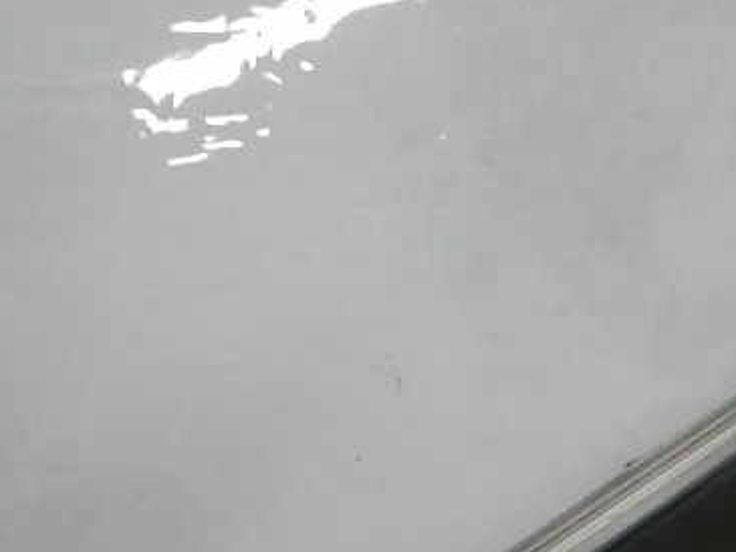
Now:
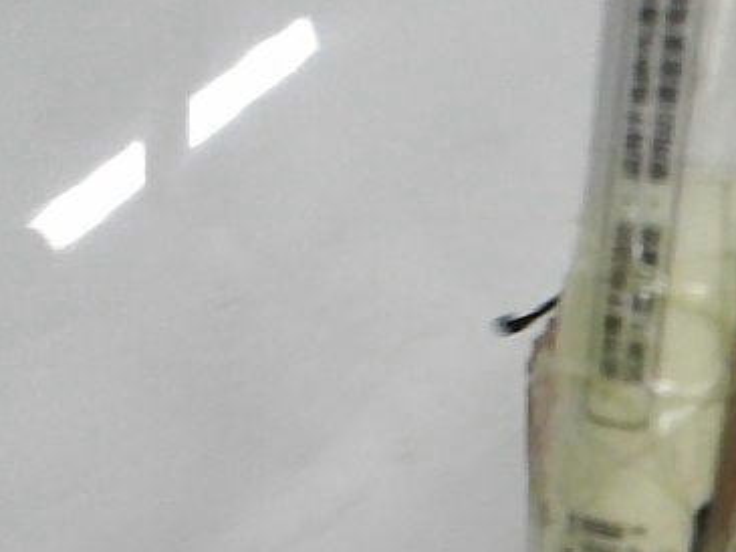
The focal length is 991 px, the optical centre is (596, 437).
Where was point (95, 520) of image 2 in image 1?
[261, 121]
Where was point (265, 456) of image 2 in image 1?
[387, 113]
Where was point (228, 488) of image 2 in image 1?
[356, 129]
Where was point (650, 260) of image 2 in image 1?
out of view
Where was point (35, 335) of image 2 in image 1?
out of view
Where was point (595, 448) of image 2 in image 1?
out of view
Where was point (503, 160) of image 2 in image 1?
out of view
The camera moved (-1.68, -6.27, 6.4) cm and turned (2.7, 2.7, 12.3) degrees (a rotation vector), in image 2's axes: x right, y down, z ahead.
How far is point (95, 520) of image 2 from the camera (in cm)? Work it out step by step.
In image 1: (261, 121)
Lens distortion: small
Without the rotation = (261, 121) rotated by (-2.7, -2.7, -12.3) degrees = (157, 250)
Parallax in y = 250 - 520 = -270 px
Pixels from centre = 250 - 437 = -187 px
Depth = (focal length * move down - pixels from centre * move ahead) / parallax = (991 * (-6.27) - (-187) * 6.4) / (-270) = (-6213.57 - (-1196.8)) / (-270) = -5016.77 / (-270) = 18.6 cm
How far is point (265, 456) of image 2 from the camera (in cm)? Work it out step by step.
In image 1: (387, 113)
Lens distortion: small
Without the rotation = (387, 113) rotated by (-2.7, -2.7, -12.3) degrees = (282, 216)
Parallax in y = 216 - 456 = -240 px
Pixels from centre = 216 - 437 = -221 px
Depth = (focal length * move down - pixels from centre * move ahead) / parallax = (991 * (-6.27) - (-221) * 6.4) / (-240) = (-6213.57 - (-1414.4)) / (-240) = -4799.17 / (-240) = 20.0 cm
